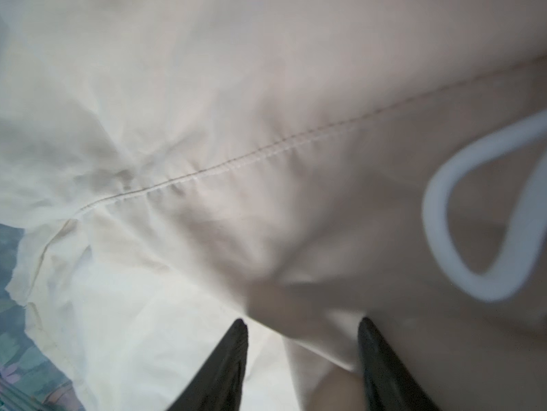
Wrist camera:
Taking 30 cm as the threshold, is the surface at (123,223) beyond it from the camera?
No.
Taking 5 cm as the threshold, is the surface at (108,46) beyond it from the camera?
Yes.
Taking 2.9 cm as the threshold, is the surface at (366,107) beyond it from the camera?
Yes.
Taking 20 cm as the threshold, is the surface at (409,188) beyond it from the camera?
No.
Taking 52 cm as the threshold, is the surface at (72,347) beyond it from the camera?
No.
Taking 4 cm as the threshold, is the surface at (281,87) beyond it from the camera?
Yes.
